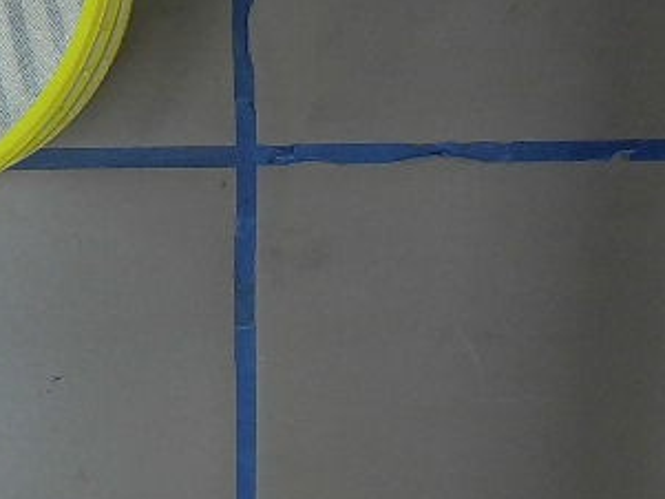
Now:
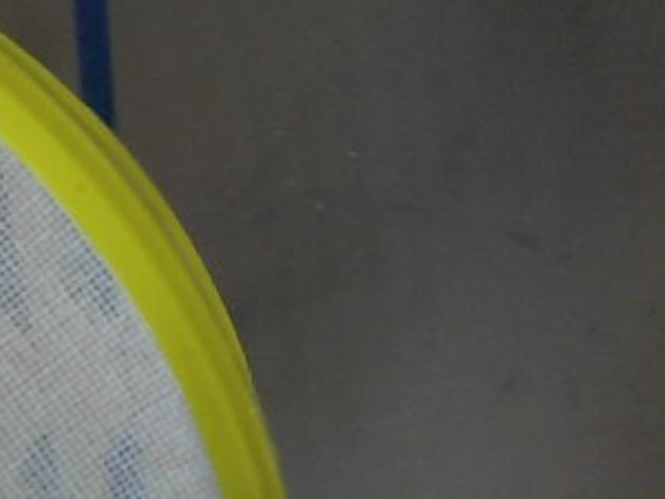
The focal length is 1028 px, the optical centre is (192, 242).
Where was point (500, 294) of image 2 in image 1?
out of view
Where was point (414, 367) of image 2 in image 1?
out of view
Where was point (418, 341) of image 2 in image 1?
out of view
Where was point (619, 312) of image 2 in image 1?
out of view
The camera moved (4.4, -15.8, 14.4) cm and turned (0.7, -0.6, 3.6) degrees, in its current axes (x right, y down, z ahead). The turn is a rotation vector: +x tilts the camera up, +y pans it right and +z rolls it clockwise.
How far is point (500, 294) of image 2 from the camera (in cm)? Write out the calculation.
Same point in image 1: out of view, so can't triangulate
Depth ≈ 32.5 cm
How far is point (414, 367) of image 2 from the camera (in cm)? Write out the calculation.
Same point in image 1: out of view, so can't triangulate
Depth ≈ 32.9 cm
